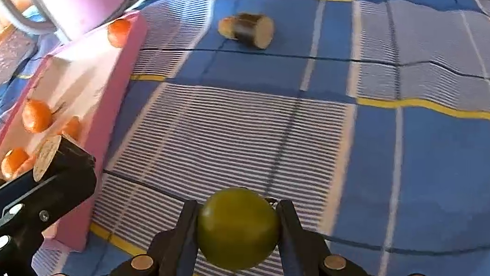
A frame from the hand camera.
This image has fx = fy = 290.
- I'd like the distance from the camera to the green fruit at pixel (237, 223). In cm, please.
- 9.8 centimetres
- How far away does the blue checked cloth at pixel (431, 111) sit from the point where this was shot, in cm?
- 17.6 centimetres
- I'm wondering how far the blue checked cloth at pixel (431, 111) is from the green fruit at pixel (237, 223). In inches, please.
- 6.7 inches
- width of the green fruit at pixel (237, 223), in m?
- 0.030 metres
